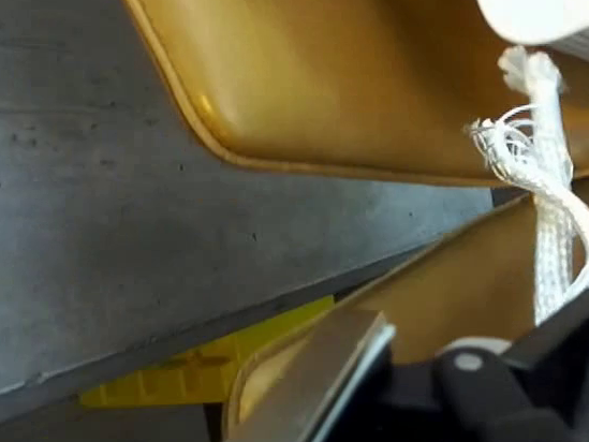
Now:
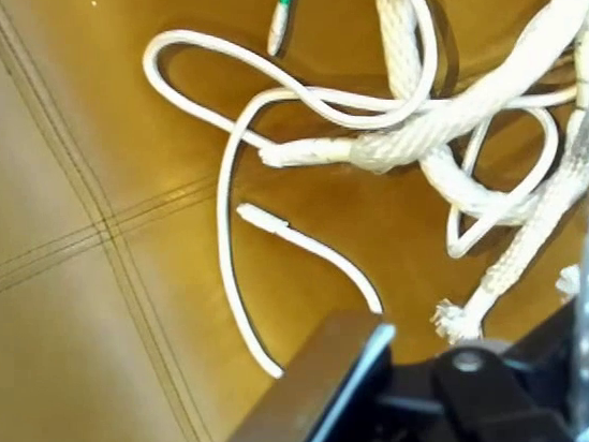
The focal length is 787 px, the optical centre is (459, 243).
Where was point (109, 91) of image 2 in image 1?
out of view
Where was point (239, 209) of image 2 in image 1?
out of view
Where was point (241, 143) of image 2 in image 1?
out of view
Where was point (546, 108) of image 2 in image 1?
out of view
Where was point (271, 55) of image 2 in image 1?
out of view
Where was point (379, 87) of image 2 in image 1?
out of view
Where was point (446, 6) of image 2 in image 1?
out of view
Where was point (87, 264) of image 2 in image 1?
out of view
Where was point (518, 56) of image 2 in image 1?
out of view
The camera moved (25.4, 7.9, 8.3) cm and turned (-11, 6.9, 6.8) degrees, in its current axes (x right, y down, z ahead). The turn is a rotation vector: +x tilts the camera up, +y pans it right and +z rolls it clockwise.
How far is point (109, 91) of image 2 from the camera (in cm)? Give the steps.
Same point in image 1: out of view, so can't triangulate
Estimated depth ≈ 44.4 cm
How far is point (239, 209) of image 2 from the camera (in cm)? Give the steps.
Same point in image 1: out of view, so can't triangulate
Estimated depth ≈ 45.7 cm
